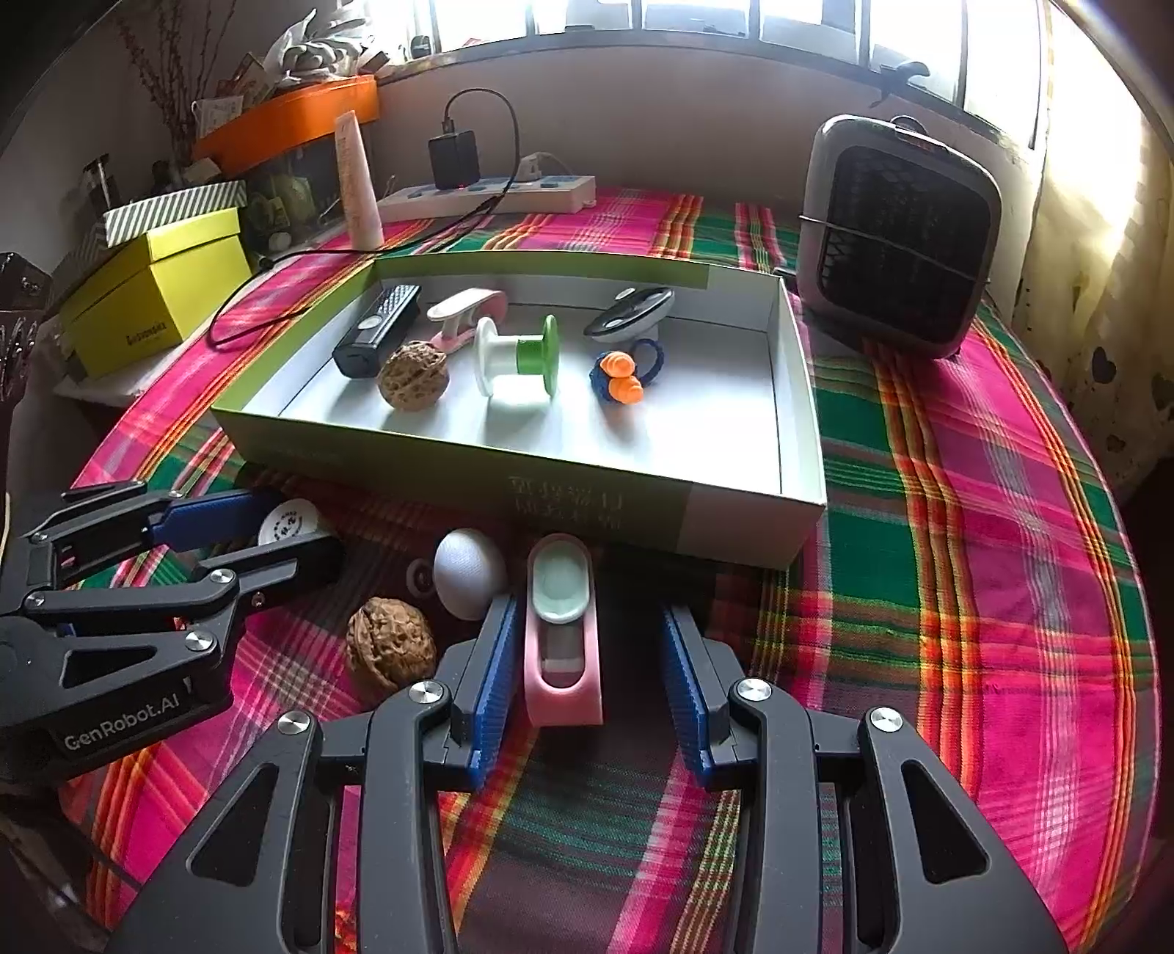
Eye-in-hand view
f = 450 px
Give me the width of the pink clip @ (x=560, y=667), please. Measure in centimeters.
Probably around 1.7 cm.
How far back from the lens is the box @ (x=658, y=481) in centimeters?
Roughly 11.4 cm.
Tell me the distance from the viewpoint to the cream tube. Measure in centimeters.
Depth: 33.3 cm.
